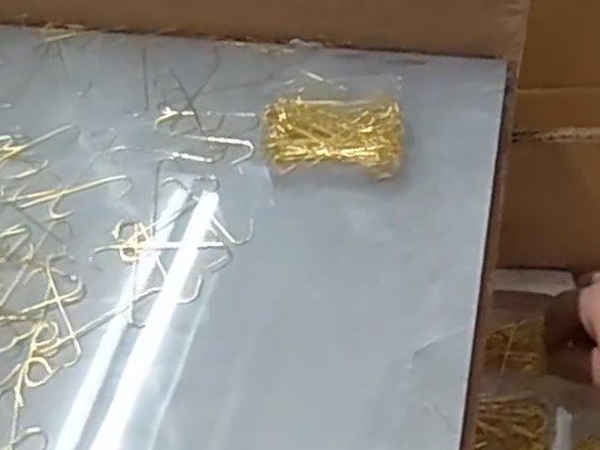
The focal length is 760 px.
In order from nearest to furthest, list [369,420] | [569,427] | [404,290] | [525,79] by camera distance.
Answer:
[369,420] → [404,290] → [569,427] → [525,79]

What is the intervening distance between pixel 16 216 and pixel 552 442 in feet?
1.173

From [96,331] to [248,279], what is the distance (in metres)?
0.074

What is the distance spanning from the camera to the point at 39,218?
0.407 metres

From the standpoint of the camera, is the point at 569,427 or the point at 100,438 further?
the point at 569,427

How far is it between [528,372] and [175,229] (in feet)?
0.933

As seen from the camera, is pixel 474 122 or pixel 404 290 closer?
pixel 404 290

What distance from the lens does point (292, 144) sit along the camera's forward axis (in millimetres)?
398

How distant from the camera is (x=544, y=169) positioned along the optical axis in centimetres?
49.5

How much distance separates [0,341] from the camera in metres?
0.363

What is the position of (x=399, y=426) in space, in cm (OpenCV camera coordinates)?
(4.0, 8.2, 31.1)

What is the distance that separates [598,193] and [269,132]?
0.244 metres

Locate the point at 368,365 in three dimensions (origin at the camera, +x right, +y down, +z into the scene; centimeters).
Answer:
(3.0, 6.0, 32.9)

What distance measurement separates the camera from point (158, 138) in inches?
16.97

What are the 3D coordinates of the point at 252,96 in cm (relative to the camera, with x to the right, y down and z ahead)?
(-2.7, -7.4, 43.9)

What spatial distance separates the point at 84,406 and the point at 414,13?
275mm

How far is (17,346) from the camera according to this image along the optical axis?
0.361 m

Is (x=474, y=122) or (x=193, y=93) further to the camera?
(x=193, y=93)

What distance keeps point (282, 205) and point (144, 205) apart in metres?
0.075

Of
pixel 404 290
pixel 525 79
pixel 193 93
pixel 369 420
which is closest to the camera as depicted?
pixel 369 420

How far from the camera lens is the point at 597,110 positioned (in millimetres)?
1196

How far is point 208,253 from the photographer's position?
37.8 centimetres

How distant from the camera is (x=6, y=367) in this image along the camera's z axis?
355 millimetres
